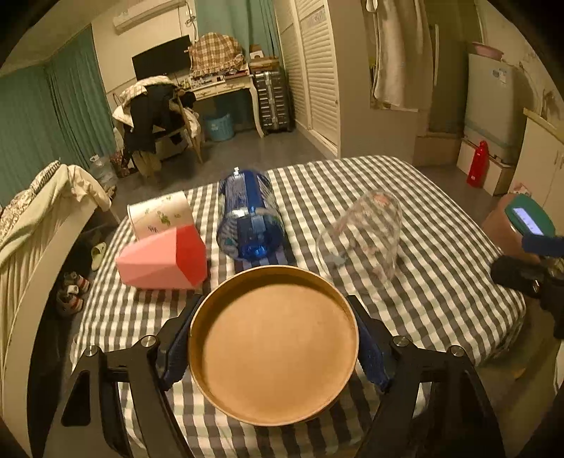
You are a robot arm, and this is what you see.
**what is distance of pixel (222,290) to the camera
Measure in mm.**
114 mm

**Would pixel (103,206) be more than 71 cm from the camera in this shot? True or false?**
True

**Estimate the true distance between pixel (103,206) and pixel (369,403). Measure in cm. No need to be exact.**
164 cm

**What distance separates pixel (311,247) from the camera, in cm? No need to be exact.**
24 cm

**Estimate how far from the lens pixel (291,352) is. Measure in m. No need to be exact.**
0.09 m

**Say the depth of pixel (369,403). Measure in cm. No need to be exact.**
11 cm

